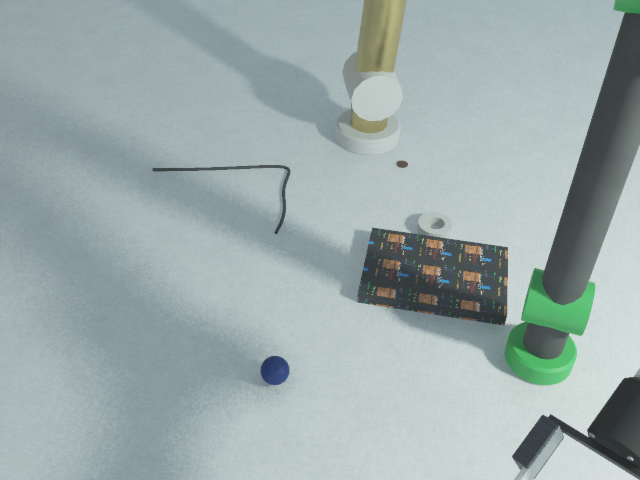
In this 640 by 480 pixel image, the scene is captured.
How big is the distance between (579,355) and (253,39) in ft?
3.542

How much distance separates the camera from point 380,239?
4.048 ft

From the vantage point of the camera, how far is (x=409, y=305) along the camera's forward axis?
1.141m

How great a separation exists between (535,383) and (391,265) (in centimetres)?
28.2

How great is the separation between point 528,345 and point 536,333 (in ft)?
0.104

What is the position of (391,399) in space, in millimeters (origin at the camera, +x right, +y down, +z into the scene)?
(97, 216, 1027)

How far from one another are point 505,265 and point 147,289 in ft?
1.840

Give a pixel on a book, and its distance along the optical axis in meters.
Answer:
(435, 276), 1.173 meters

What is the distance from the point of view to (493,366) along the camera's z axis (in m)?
1.073

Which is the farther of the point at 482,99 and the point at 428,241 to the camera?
the point at 482,99

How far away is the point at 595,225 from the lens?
2.877 ft

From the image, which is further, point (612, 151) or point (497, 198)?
point (497, 198)

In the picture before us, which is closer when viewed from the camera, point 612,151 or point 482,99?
point 612,151

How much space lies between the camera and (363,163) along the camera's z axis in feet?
4.681

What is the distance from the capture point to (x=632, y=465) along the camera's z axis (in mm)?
606

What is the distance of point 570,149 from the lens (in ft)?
4.849

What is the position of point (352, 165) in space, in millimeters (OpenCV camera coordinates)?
(61, -140, 1421)

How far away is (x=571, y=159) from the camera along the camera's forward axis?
4.768 ft
